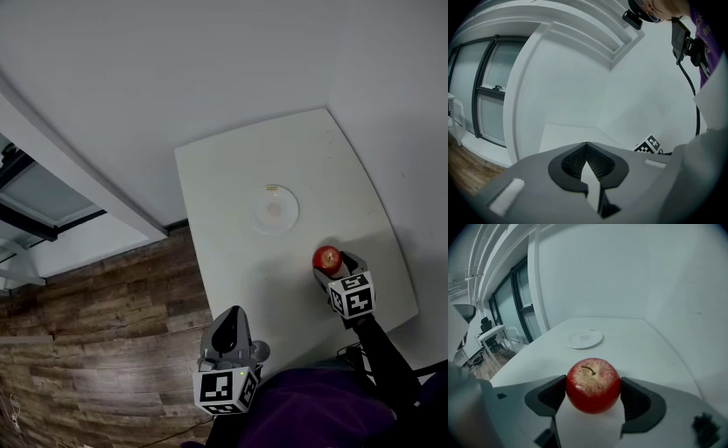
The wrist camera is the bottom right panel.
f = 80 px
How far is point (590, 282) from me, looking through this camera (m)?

0.500 m from the camera.

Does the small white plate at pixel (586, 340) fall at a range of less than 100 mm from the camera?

No

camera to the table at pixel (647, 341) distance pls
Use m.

Roughly 0.252 m from the viewpoint.

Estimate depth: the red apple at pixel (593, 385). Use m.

I'd estimate 0.067 m.

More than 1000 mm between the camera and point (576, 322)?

No

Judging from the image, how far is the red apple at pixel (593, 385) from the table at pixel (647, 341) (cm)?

Around 29.9 cm, point to point.

